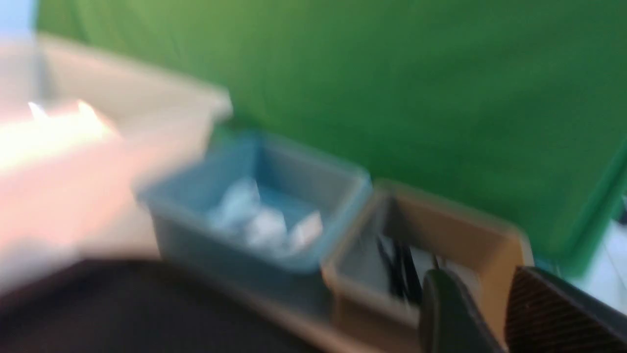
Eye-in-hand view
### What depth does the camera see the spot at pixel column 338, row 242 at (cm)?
Approximately 50 cm

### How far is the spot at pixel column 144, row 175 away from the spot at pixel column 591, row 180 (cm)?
Approximately 58 cm

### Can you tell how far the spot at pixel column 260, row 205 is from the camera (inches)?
Approximately 27 in

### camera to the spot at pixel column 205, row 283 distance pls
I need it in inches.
Approximately 19 in

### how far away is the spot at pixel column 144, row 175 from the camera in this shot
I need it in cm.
Approximately 57 cm

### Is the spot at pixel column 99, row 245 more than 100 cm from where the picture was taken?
No

